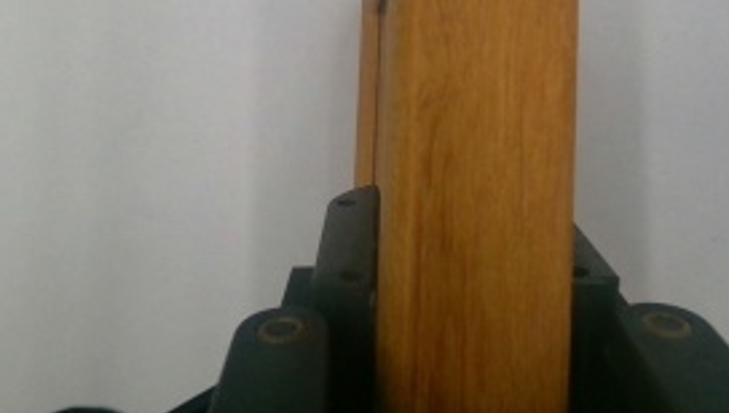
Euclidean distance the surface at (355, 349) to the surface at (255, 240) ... 11.9 centimetres
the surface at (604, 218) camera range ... 17.6 centimetres
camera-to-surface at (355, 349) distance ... 7.7 centimetres
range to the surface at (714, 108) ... 17.2 centimetres
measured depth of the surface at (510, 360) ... 6.7 centimetres
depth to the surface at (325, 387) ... 6.2 centimetres
